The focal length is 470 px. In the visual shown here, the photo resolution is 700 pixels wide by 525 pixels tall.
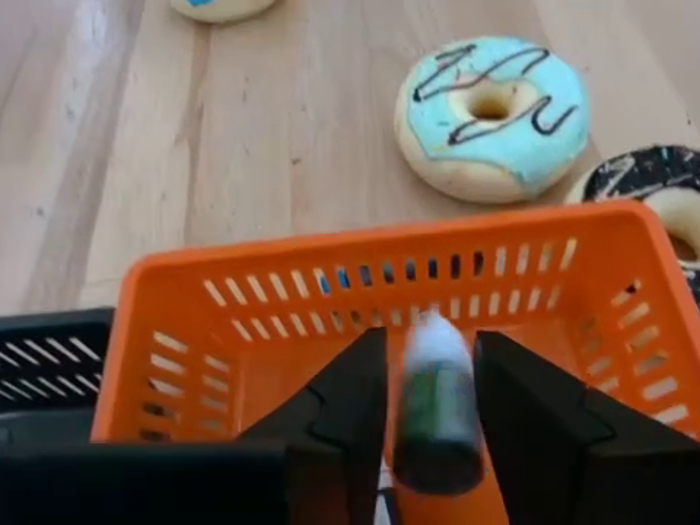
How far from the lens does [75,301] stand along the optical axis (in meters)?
0.210

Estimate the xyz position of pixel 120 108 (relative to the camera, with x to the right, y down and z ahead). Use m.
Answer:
(-0.124, -0.083, 0.266)

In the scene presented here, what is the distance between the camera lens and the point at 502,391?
8.4 cm

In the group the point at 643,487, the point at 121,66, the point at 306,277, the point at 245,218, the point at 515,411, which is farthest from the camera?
the point at 121,66

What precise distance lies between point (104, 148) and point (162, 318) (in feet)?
0.495

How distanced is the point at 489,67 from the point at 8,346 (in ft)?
0.666

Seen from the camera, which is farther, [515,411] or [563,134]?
[563,134]

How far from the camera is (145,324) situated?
0.138 meters

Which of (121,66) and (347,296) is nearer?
(347,296)

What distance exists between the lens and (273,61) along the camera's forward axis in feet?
0.870

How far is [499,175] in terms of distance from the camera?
177 millimetres

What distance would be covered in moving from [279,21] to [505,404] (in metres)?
0.269

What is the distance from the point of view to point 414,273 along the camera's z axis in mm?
146

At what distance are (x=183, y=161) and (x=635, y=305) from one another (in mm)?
206

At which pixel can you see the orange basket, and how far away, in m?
[280, 293], 0.152 m

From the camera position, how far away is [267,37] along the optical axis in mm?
277

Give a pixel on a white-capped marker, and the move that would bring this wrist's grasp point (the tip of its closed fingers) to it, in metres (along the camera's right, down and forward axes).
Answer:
(438, 401), offset (-0.001, 0.008, -0.015)

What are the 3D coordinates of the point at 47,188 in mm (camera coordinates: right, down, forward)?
(-149, -36, 245)

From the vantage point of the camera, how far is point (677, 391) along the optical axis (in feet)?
0.361
